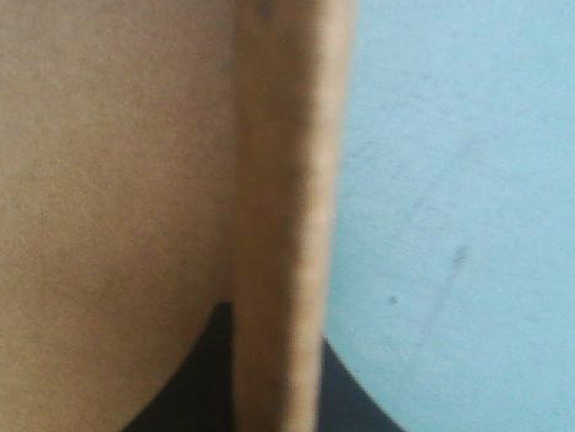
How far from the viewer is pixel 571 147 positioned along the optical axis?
28.6cm

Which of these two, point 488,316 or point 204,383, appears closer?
point 204,383

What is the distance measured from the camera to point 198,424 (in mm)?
78

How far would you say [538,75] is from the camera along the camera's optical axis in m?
0.28

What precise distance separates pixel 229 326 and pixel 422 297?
0.20 m

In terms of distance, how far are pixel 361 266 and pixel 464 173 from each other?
6.4 cm

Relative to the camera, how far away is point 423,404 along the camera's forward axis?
29.4cm

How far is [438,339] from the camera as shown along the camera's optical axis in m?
0.29

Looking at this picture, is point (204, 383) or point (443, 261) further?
point (443, 261)

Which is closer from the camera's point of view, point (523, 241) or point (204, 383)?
point (204, 383)

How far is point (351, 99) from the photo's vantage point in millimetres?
281

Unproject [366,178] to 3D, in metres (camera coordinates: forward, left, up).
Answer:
(0.285, -0.037, 0.018)

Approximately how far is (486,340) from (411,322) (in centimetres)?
3.5

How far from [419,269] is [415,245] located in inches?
0.46

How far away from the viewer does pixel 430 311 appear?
0.29m

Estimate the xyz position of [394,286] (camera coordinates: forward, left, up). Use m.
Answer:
(0.290, -0.050, -0.033)

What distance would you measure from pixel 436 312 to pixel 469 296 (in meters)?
0.02

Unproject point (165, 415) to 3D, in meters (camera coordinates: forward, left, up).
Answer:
(0.081, 0.016, -0.026)

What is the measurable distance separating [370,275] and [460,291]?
0.04 metres

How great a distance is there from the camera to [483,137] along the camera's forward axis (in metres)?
0.28

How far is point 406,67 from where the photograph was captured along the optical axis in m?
0.28
